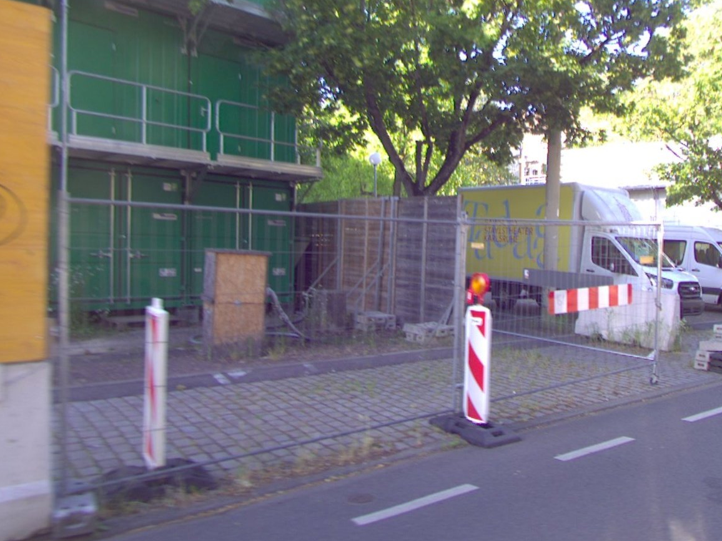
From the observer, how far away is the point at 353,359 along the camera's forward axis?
8965 mm

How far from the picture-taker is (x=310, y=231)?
15.2m

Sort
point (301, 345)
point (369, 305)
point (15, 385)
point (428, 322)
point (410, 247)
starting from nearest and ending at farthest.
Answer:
point (15, 385) → point (301, 345) → point (428, 322) → point (410, 247) → point (369, 305)

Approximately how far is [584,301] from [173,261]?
26.9 feet

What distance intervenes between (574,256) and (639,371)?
6.56m

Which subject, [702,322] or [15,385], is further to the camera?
[702,322]

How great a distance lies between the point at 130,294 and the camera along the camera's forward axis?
11879 millimetres

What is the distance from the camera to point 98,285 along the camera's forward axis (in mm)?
11538

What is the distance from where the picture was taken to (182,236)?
1242 centimetres

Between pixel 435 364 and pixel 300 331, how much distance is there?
3.57 metres

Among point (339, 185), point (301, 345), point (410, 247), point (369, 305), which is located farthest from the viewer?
point (339, 185)

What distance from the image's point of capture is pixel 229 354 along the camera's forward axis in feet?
29.1

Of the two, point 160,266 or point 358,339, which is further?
point 160,266

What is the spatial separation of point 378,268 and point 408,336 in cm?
226

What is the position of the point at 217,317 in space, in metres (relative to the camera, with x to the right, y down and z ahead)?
(-1.98, 0.63, 8.87)

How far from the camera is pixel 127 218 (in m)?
11.7

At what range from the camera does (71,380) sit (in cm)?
735

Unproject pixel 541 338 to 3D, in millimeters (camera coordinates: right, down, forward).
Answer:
(3373, 1218, 11298)

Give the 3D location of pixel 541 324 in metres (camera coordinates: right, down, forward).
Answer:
(3.79, 1.11, 12.75)

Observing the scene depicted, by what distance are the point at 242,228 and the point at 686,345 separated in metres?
8.98

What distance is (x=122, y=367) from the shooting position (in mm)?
8086

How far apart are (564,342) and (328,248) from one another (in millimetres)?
5889

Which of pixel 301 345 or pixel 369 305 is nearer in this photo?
pixel 301 345
